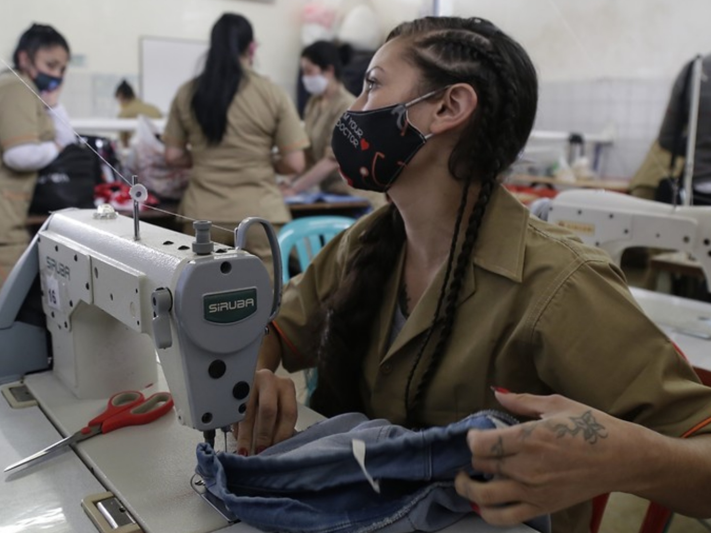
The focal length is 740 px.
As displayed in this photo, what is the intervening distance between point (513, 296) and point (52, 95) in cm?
235

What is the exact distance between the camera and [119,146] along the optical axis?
501cm

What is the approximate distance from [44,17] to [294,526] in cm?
505

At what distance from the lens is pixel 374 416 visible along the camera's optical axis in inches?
51.8

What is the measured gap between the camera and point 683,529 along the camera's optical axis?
88.8 inches

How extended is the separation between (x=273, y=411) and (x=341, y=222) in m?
1.48

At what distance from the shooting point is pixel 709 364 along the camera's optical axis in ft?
5.58

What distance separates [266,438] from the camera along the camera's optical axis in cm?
107

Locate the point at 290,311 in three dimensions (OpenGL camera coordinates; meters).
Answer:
(-0.13, -0.09, -1.48)

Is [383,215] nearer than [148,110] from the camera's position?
Yes

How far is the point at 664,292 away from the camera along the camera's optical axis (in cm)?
296

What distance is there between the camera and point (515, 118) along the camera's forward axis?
1.23 m

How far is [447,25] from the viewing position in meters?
1.26

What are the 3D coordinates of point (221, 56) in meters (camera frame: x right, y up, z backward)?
(-0.56, 0.88, -3.13)

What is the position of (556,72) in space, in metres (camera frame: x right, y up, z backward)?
(1.03, 0.99, -3.78)

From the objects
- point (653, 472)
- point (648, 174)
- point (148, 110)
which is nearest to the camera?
point (653, 472)

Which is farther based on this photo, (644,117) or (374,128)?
(644,117)

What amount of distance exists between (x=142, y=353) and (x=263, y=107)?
2097 mm

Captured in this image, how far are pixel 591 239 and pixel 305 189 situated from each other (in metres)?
2.22

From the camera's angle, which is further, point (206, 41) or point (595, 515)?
point (206, 41)

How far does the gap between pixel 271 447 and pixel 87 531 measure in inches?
10.3

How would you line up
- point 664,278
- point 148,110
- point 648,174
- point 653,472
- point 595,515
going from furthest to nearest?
point 148,110
point 648,174
point 664,278
point 595,515
point 653,472

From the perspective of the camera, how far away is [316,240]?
2487 millimetres
